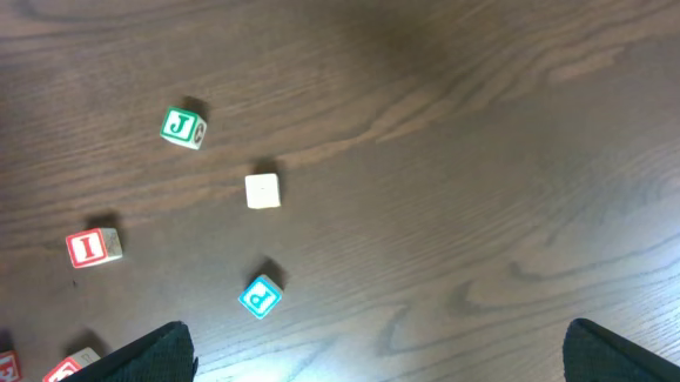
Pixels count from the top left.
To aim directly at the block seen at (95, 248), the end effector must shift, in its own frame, down.
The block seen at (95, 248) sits 0.35 m from the camera.
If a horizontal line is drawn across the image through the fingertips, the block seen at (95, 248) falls above it.
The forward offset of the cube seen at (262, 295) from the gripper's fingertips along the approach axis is 0.23 m.
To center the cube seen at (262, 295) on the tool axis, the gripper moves 0.11 m to the left and 0.16 m down.
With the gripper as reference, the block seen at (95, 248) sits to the left.
